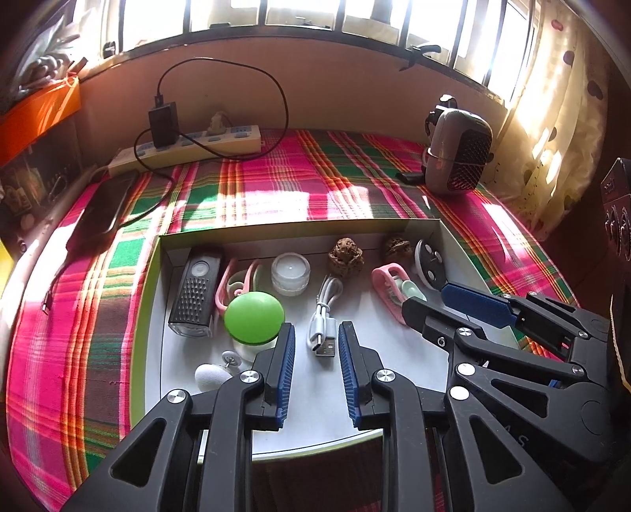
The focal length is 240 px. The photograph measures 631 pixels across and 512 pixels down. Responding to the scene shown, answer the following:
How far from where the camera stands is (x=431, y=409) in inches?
2.38

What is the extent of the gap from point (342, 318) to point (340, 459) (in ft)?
0.31

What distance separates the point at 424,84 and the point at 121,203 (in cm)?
58.7

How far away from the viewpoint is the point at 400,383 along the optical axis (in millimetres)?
71

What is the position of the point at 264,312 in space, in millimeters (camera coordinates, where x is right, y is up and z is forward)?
(-28, -25, 128)

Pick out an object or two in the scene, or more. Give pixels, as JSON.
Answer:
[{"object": "cable", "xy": [324, 321]}]

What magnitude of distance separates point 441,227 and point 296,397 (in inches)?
7.30

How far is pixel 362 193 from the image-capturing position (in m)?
0.28

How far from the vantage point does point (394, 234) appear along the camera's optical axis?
201 millimetres

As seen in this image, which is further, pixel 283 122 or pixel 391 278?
pixel 283 122

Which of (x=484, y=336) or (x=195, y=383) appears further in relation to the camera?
(x=195, y=383)

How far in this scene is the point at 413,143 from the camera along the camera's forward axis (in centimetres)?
47.2

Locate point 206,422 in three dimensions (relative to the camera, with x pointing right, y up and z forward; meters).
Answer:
(-0.035, -0.051, 0.062)

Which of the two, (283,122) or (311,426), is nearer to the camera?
(311,426)

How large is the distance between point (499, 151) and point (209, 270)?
80.5 centimetres

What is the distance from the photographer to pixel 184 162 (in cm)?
29.8

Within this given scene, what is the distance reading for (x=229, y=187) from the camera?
0.26 metres

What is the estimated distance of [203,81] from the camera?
1.002 ft
